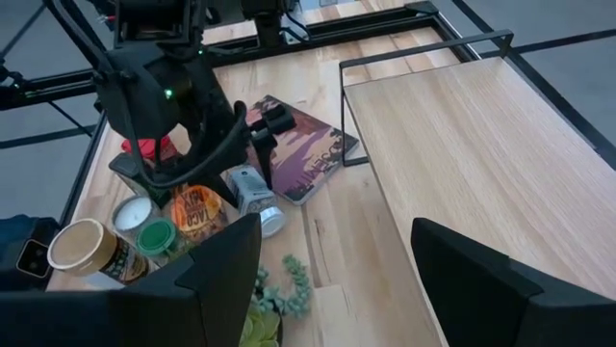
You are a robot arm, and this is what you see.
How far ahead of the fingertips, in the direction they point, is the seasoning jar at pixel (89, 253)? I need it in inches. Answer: Roughly 6.9 inches.
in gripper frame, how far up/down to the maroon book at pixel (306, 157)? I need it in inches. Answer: 3.7 inches down.
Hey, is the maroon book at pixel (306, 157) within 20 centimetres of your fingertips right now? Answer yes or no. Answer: No.
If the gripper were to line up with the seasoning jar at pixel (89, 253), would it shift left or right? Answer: Left.
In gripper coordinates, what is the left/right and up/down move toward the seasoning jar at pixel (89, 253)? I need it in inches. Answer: 9.5 inches to the left, 5.3 inches down.
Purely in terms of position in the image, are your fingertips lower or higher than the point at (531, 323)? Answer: Higher.
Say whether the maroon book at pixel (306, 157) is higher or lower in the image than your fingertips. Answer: Higher.
